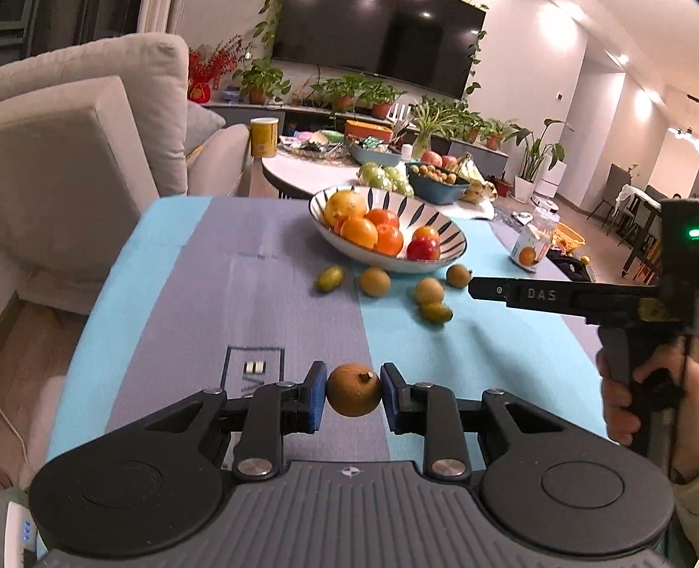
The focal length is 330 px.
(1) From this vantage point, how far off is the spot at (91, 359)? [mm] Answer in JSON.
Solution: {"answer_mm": 173}
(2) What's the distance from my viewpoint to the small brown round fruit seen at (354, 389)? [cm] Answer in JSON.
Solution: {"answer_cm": 13.2}
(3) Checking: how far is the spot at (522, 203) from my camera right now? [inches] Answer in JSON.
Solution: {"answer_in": 118.6}
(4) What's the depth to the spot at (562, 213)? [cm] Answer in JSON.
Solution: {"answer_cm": 332.0}
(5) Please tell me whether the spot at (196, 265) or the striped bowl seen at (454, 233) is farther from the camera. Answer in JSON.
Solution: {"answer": "striped bowl seen at (454, 233)"}
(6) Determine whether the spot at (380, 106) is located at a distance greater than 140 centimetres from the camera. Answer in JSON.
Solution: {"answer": true}
